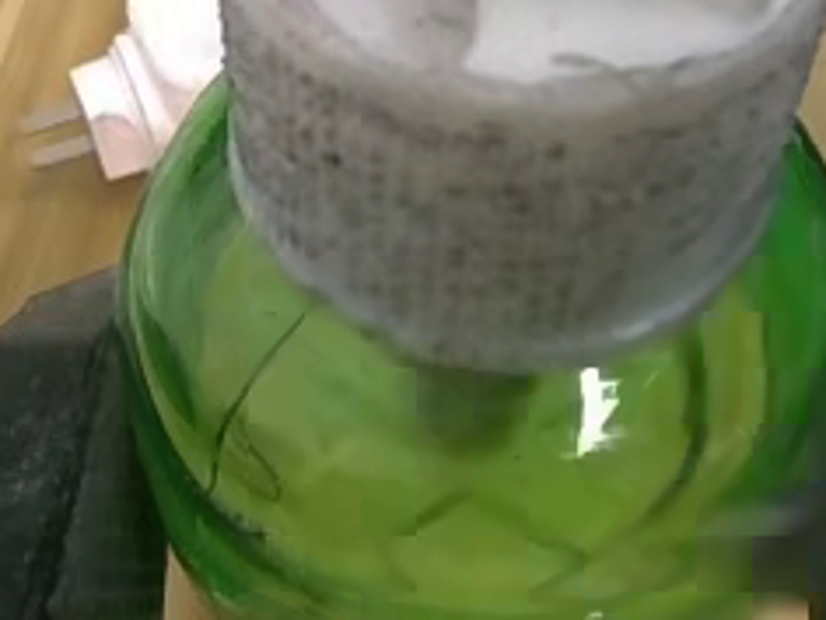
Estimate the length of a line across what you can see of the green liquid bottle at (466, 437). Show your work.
Physical size ≈ 3.5 cm
Edge pixels: (131, 407), (800, 468)
Size in pixels = √((800 − 131)² + (468 − 407)²) = 672 px
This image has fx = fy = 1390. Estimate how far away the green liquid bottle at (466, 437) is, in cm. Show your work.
Depth = focal length × physical size / size in pixels = 1390 × 3.5 / 672 = 7.2 cm
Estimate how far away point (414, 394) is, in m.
0.06
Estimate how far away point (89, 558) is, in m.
0.07
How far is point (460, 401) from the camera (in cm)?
6.4
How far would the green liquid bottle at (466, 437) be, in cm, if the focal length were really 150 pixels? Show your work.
Depth = focal length × physical size / size in pixels = 150 × 3.5 / 672 = 0.8 cm
